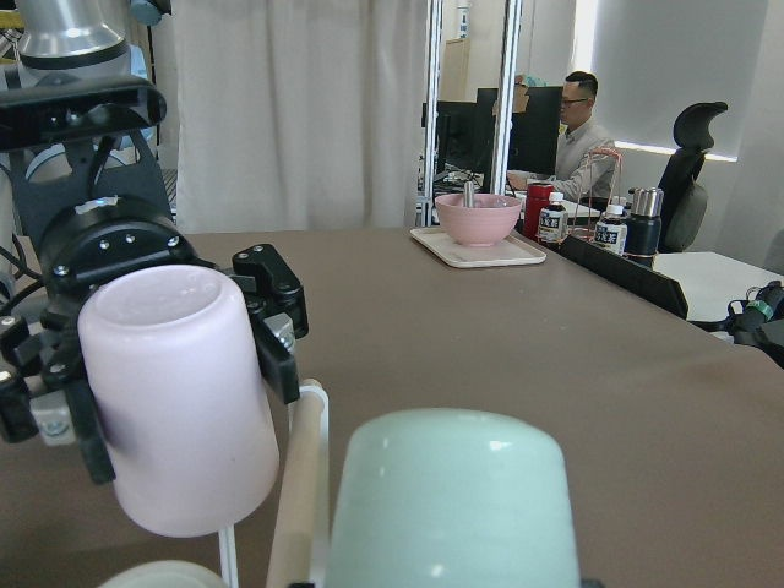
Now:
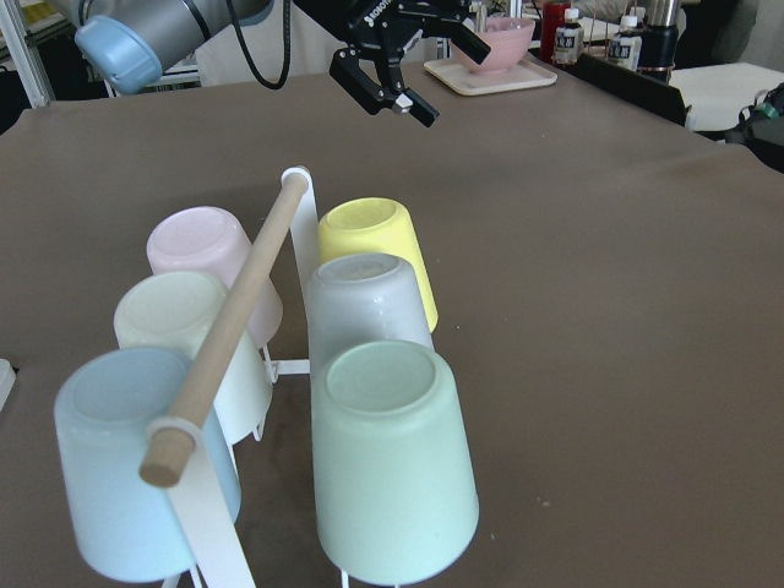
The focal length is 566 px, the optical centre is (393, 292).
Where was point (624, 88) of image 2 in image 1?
[618, 274]
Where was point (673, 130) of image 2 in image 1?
[678, 324]
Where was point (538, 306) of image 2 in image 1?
[585, 560]
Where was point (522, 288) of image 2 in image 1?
hidden
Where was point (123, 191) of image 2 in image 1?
hidden
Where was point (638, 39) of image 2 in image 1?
[625, 227]
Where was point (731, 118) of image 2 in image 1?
[720, 309]
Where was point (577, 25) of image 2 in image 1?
[561, 207]
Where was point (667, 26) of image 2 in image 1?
[650, 216]
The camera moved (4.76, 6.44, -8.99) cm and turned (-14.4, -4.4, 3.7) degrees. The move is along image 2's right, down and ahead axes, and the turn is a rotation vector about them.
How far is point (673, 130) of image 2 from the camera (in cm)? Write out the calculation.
Match in image 1: (678, 324)
Lens distortion: small
Corrected for the turn = (678, 324) rotated by (14.4, 4.4, -3.7) degrees = (739, 157)
Shift in x = 739 - 673 = 66 px
Pixels from centre = 739 - 393 = 346 px
Depth = (focal length · move right - pixels from centre · move ahead) / shift = (566 · 4.76 - 346 · (-8.99)) / 66 = (2694.16 - (-3110.54)) / 66 = 5804.7 / 66 = 88.0 cm
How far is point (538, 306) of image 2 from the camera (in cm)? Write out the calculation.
Match in image 1: (585, 560)
Lens distortion: small
Corrected for the turn = (585, 560) rotated by (14.4, 4.4, -3.7) degrees = (629, 393)
Shift in x = 629 - 538 = 91 px
Pixels from centre = 629 - 393 = 236 px
Depth = (focal length · move right - pixels from centre · move ahead) / shift = (566 · 4.76 - 236 · (-8.99)) / 91 = (2694.16 - (-2121.64)) / 91 = 4815.8 / 91 = 52.9 cm
